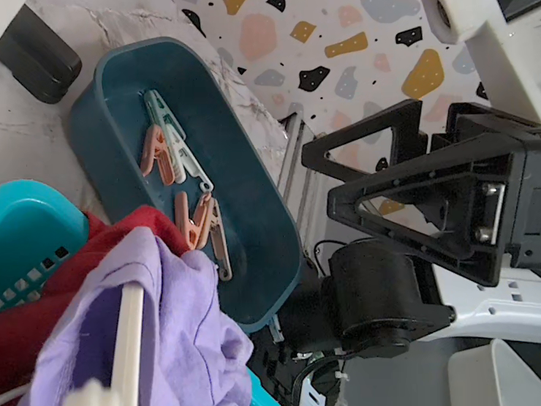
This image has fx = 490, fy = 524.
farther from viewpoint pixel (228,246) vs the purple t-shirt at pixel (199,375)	Pixel (228,246).
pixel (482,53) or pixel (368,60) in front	Pixel (482,53).
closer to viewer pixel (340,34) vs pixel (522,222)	Pixel (522,222).
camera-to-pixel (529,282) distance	464 millimeters.
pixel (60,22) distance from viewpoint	436 millimeters.
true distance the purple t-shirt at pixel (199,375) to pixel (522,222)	173 millimeters.
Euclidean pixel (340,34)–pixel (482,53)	396 millimeters.
